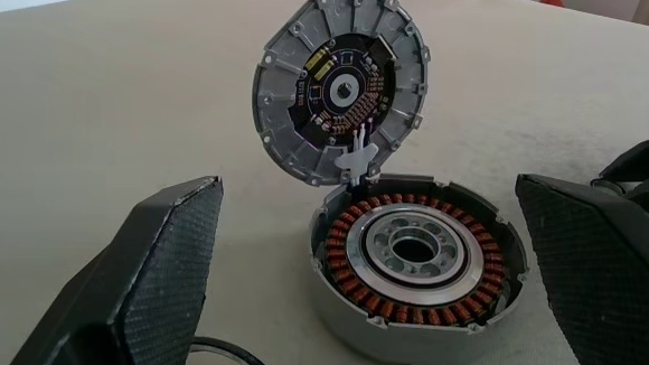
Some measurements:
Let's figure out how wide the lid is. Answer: Approx. 8.0 centimeters
